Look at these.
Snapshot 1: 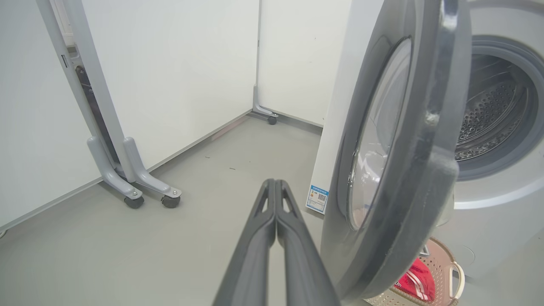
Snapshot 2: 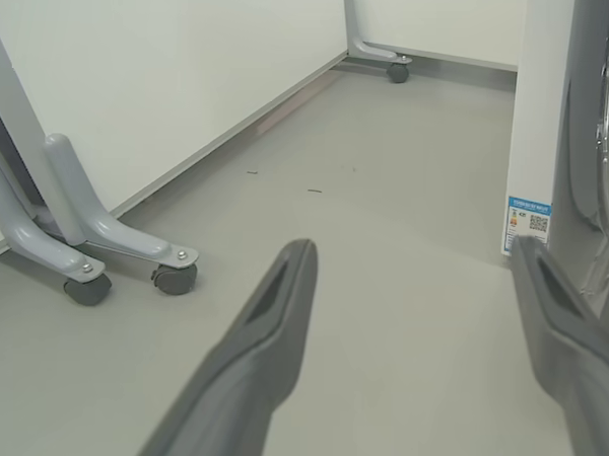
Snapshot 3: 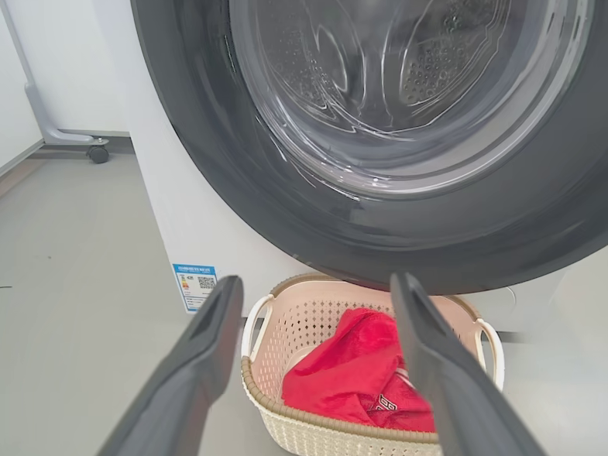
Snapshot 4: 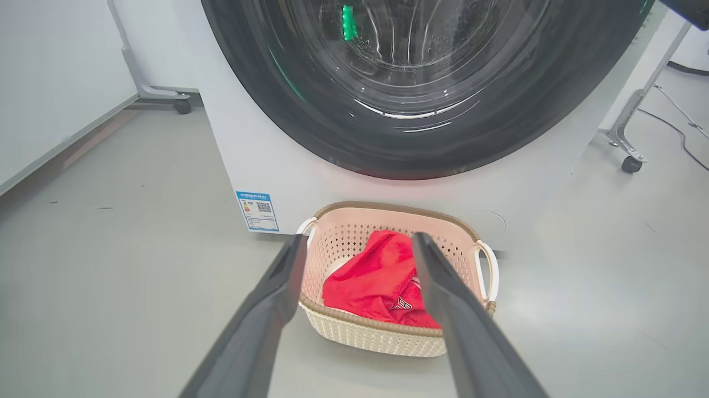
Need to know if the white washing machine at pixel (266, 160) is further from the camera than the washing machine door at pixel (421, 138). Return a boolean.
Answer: True
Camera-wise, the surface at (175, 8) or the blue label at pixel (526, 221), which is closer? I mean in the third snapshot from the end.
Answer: The blue label at pixel (526, 221), I think.
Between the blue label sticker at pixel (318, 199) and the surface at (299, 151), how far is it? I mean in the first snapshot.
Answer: Around 38.8 cm.
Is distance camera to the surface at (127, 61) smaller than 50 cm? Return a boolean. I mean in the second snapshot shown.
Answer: False
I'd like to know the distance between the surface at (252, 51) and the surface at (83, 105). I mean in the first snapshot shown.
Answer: 78.3 cm
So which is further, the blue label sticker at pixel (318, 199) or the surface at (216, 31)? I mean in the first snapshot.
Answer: The surface at (216, 31), by depth.
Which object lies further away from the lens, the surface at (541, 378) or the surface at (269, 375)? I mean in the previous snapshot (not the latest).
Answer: Probably the surface at (541, 378).
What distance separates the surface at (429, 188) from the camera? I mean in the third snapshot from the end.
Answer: The depth is 85.4 cm.
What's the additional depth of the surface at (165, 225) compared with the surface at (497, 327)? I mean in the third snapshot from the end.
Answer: Just about 20.0 cm.
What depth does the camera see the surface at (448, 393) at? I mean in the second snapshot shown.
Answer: 55.7 cm.
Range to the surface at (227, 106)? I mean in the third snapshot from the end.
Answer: The surface at (227, 106) sits about 100.7 cm away.
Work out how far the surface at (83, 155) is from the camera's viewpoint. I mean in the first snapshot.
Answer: 64.5 cm or so.
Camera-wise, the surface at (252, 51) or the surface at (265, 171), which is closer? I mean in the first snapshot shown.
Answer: Pretty sure it's the surface at (265, 171).
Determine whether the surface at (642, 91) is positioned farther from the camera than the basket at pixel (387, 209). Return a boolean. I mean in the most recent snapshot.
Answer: True
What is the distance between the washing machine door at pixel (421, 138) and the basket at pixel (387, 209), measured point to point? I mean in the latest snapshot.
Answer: Looks like 14.9 cm.
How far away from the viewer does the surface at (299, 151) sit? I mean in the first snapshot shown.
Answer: Somewhere near 106.3 cm.
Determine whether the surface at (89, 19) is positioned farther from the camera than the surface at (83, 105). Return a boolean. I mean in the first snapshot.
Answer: False
